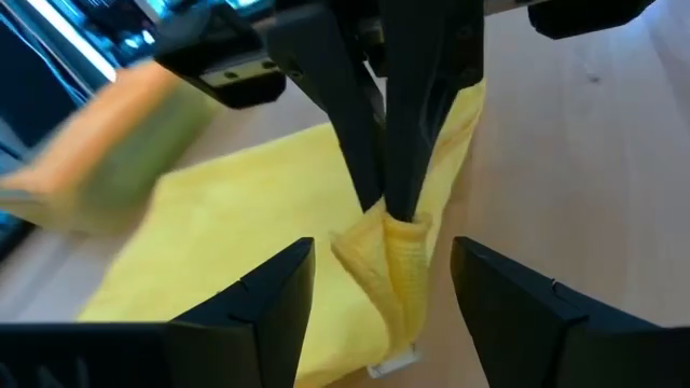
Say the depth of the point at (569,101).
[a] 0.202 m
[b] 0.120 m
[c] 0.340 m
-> [a]
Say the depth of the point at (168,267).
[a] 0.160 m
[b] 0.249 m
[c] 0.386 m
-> [b]
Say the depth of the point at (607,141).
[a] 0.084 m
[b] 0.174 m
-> [b]
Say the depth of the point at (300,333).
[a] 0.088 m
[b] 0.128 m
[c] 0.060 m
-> [a]
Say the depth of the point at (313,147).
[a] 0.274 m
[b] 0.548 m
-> [a]
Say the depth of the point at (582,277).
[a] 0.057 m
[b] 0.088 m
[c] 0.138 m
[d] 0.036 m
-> [c]
